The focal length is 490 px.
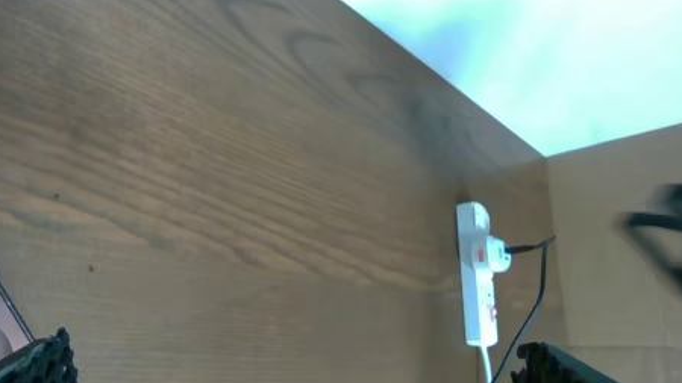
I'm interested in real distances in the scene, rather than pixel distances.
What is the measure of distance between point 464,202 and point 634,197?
45.7 cm

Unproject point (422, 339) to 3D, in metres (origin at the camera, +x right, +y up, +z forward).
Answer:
(0.100, -0.185, 0.620)

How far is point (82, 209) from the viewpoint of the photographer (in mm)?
329

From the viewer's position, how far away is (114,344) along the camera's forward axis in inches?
12.89

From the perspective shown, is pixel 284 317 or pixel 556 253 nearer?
pixel 284 317

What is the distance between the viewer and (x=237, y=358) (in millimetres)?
403

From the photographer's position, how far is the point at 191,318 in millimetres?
377

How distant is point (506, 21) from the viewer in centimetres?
69.0

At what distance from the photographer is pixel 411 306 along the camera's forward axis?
617 mm

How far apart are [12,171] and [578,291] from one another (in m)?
1.053

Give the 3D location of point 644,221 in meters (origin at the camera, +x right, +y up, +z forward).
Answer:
(0.255, -0.026, 0.428)

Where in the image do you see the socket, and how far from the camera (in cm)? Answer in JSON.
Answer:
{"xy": [475, 274], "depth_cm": 71.7}

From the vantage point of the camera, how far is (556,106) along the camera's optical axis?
0.927 meters

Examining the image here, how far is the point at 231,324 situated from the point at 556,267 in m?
0.875

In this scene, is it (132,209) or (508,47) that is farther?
(508,47)

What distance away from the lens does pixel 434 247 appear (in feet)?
2.259

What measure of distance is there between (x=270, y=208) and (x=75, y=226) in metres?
0.183

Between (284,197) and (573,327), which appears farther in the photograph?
(573,327)
